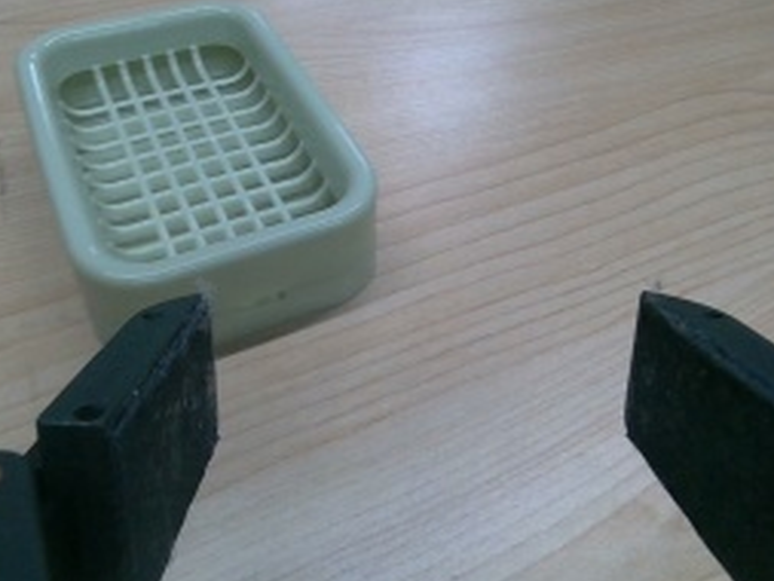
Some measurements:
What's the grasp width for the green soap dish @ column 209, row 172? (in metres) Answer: About 0.080 metres across.
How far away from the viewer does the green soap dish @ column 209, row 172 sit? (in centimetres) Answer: About 20.8 centimetres.
